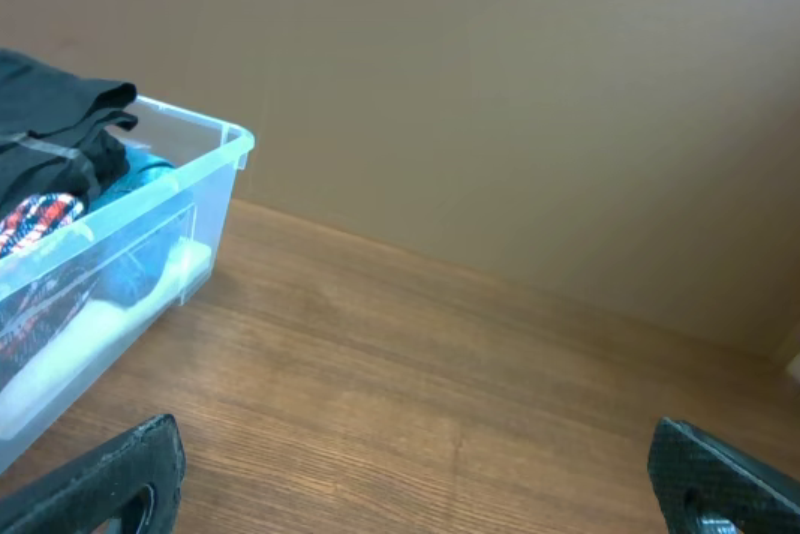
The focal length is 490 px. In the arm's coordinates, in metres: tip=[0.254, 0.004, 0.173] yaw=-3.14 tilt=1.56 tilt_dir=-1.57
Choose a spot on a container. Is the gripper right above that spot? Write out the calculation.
Container: at (54, 308)
Where the gripper would land: below the picture
Offset right in the picture ≈ -0.165 m
Offset up in the picture ≈ 0.137 m
Picture right, in the arm's axes = (cos(yaw), sin(yaw)) = (cos(-3.14), sin(-3.14)) = (-1.000, -0.002)
Picture up, in the arm's axes = (-sin(yaw), cos(yaw)) = (0.002, -1.000)
Move = offset right * picture right + offset up * picture up = -0.165 * (-1.000, -0.002) + 0.137 * (0.002, -1.000) = (0.165, -0.137) m
Goal = tip + move = (0.254, 0.004) + (0.165, -0.137) = (0.419, -0.133) m
Distance to move = sqrt(0.165^2 + (-0.137)^2) = 0.214 m
Lined up (within 0.02 m)? 0.214 >= 0.02, so no
